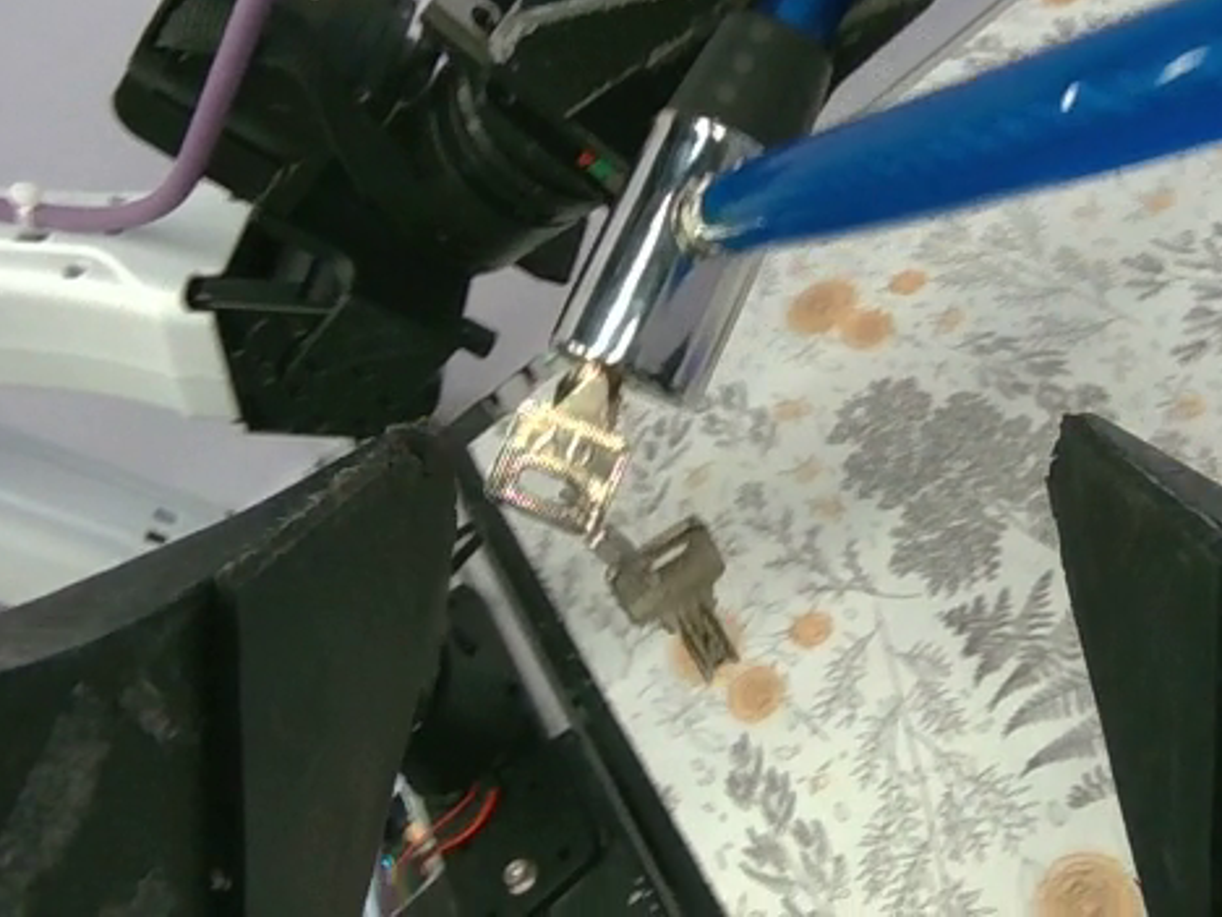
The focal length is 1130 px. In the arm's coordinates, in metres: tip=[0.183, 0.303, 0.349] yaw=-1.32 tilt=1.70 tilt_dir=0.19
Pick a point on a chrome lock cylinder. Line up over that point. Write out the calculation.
Chrome lock cylinder: at (664, 259)
Going straight down, the gripper lands: below the picture
Gap right in the picture: about -0.007 m
Gap up in the picture: about 0.028 m
Picture right, in the arm's axes = (cos(yaw), sin(yaw)) = (cos(-1.32), sin(-1.32)) = (0.248, -0.969)
Picture up, in the arm's axes = (-sin(yaw), cos(yaw)) = (0.969, 0.248)
Move = gap right * picture right + gap up * picture up = -0.007 * (0.248, -0.969) + 0.028 * (0.969, 0.248) = (0.025, 0.014) m
Target = tip + move = (0.183, 0.303) + (0.025, 0.014) = (0.208, 0.317) m
Distance to move = sqrt(0.025^2 + 0.014^2) = 0.029 m
Lined up before the move (within 0.02 m)? 0.029 >= 0.02, so no
